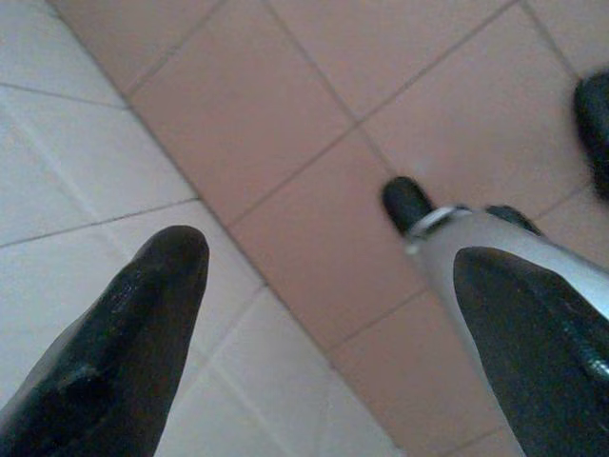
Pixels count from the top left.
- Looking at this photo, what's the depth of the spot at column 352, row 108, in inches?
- 25 in
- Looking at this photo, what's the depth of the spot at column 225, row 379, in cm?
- 47 cm
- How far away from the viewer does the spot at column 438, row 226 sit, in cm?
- 35 cm
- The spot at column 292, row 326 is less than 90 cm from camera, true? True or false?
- true
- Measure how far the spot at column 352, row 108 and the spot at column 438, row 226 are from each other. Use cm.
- 35 cm
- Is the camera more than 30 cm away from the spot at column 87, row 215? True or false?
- true
